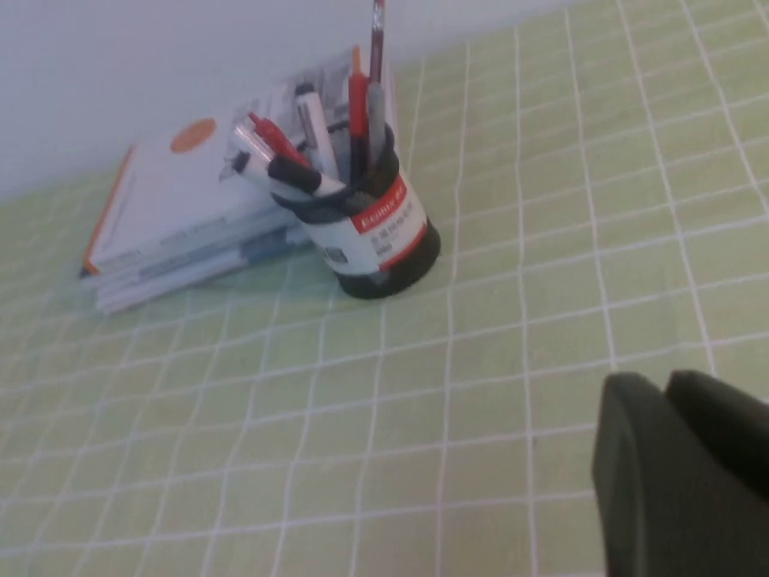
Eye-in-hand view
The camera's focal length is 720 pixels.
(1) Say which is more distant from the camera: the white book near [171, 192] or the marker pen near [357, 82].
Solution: white book
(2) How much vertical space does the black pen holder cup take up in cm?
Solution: 9.0
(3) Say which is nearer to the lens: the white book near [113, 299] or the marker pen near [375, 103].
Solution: marker pen
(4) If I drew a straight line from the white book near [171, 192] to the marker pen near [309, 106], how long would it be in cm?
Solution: 19.9
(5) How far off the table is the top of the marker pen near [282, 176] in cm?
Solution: 13.3
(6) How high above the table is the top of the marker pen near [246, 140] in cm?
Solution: 14.0
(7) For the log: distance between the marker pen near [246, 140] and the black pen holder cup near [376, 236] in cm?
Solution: 10.3
